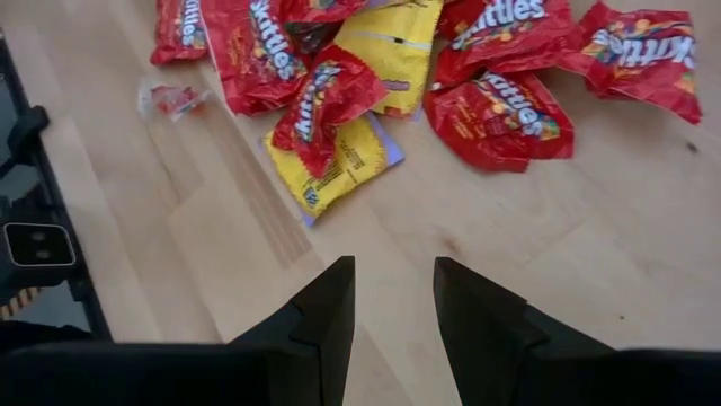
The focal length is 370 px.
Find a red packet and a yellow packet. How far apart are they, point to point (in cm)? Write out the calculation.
Red packet: at (341, 90), depth ~ 22.0 cm
Yellow packet: at (386, 34), depth ~ 22.9 cm
Offset across the image ~ 4.7 cm
Depth offset = 22.9 - 22.0 = 0.9 cm
Straight-line distance = sqrt(offset across the image**2 + depth offset**2) = sqrt(4.7**2 + 0.9**2) = 4.8 cm
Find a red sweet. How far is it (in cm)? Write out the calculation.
Location: (499, 120)
Edge pixels: (444, 140), (559, 106)
Size in the image = sqrt((559 - 444)**2 + (140 - 106)**2) = 120 px
Physical size ~ 6.4 cm
Depth = focal length * physical size / size in the image = 370 * 6.4 / 120 = 19.7 cm
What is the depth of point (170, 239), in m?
0.289
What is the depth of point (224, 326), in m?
0.260
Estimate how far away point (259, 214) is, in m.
0.265
